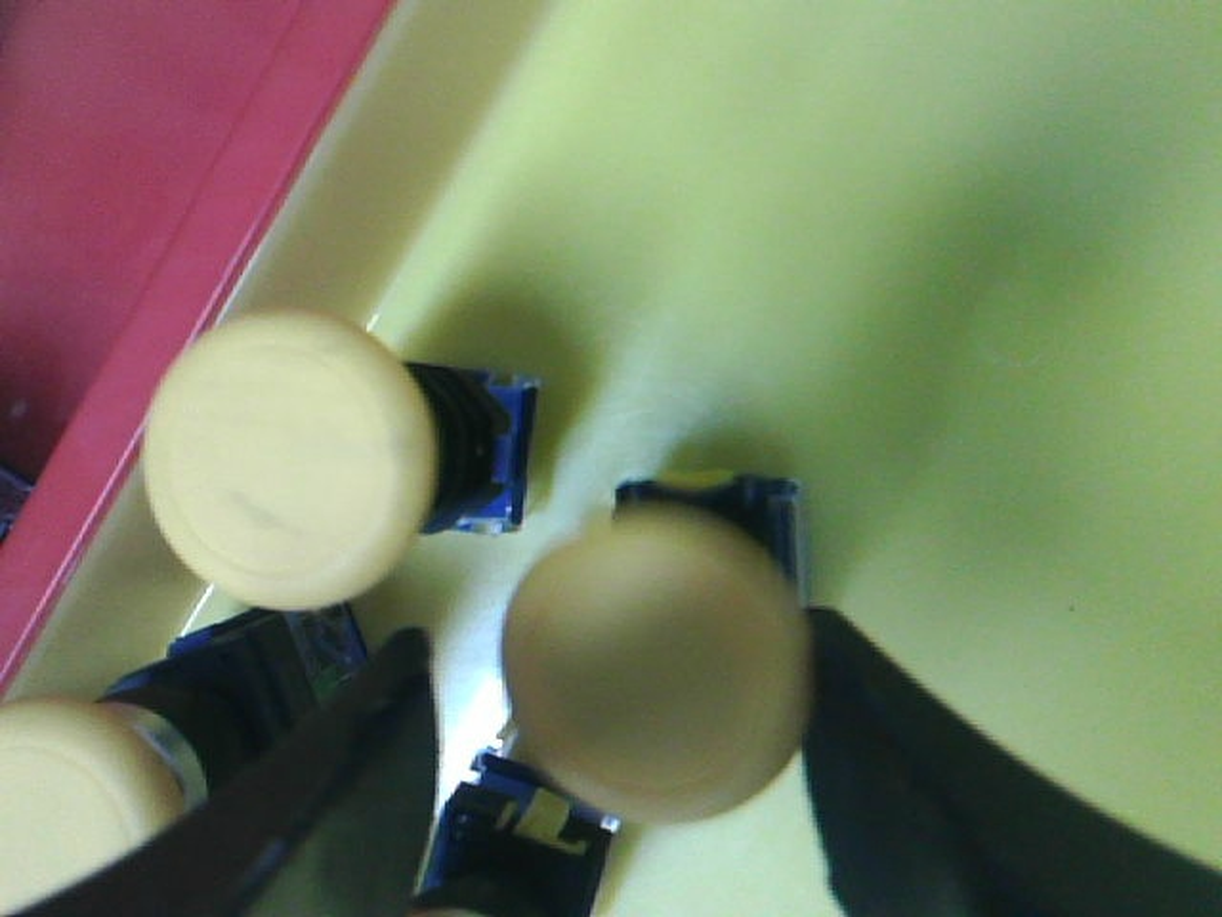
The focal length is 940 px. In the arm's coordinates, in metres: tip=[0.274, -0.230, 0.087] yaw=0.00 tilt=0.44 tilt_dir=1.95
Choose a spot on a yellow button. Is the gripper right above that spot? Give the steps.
Yellow button: pixel (653, 663)
Spot straight below the gripper: (629, 694)
Gap right in the picture ~ 0.005 m
Gap up in the picture ~ 0.005 m
Picture right, in the arm's axes = (cos(yaw), sin(yaw)) = (cos(0.00), sin(0.00)) = (1.000, 0.000)
Picture up, in the arm's axes = (-sin(yaw), cos(yaw)) = (0.000, 1.000)
Move = gap right * picture right + gap up * picture up = 0.005 * (1.000, 0.000) + 0.005 * (0.000, 1.000) = (0.005, 0.005) m
New position = tip + move = (0.274, -0.230) + (0.005, 0.005) = (0.279, -0.225) m
Distance to move = sqrt(0.005**2 + 0.005**2) = 0.007 m
Lined up (within 0.02 m)? 0.007 < 0.02, so yes
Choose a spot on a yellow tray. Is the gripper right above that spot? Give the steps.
Yellow tray: pixel (957, 249)
Spot straight below the gripper: (629, 694)
Gap right in the picture ~ 0.053 m
Gap up in the picture ~ 0.068 m
Picture right, in the arm's axes = (cos(yaw), sin(yaw)) = (cos(0.00), sin(0.00)) = (1.000, 0.000)
Picture up, in the arm's axes = (-sin(yaw), cos(yaw)) = (0.000, 1.000)
Move = gap right * picture right + gap up * picture up = 0.053 * (1.000, 0.000) + 0.068 * (0.000, 1.000) = (0.053, 0.068) m
New position = tip + move = (0.274, -0.230) + (0.053, 0.068) = (0.327, -0.162) m
Distance to move = sqrt(0.053**2 + 0.068**2) = 0.086 m
Lined up (within 0.02 m)? 0.086 >= 0.02, so no
